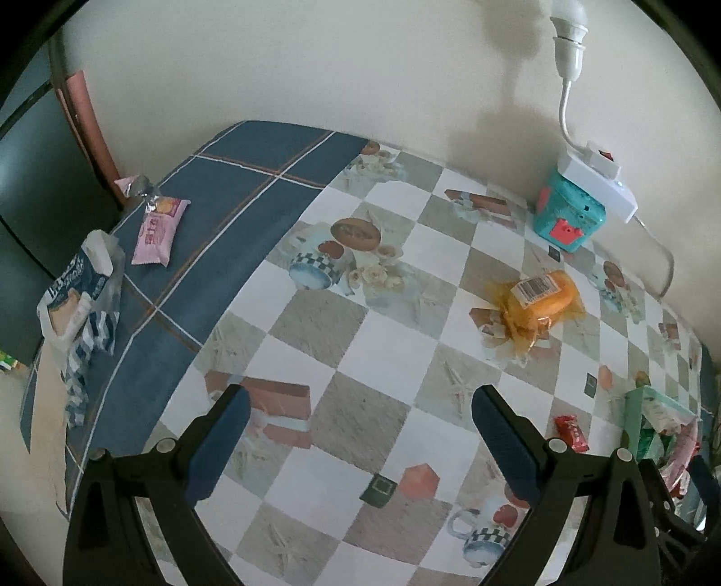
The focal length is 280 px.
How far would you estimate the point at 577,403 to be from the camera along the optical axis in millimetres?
205

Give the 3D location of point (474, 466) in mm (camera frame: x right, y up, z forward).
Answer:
(92, -126, 183)

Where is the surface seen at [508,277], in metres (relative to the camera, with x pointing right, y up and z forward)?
(0.161, 0.035, 0.267)

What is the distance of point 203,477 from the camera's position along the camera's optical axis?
0.062m

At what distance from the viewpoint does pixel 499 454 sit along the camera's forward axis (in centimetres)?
8.1

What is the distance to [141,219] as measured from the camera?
11.35 inches

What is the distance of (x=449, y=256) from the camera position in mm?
274

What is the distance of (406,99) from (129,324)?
0.442 meters

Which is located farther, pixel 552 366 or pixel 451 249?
pixel 451 249

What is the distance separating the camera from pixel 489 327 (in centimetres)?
23.9

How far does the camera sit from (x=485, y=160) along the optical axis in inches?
12.70

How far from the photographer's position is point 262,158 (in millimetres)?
345

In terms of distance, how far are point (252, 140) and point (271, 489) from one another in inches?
18.81

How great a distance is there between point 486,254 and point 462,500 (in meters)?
0.246

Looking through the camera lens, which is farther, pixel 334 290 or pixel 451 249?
pixel 451 249

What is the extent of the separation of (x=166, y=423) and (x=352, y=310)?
0.198 meters

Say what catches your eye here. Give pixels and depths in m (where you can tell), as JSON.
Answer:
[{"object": "blue-and-white bag", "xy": [76, 307]}, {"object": "pink packet", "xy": [159, 232], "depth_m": 0.240}, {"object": "small red packet", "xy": [571, 433], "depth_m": 0.176}, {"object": "orange packet", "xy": [538, 297], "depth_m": 0.213}]

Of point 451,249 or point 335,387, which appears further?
point 451,249
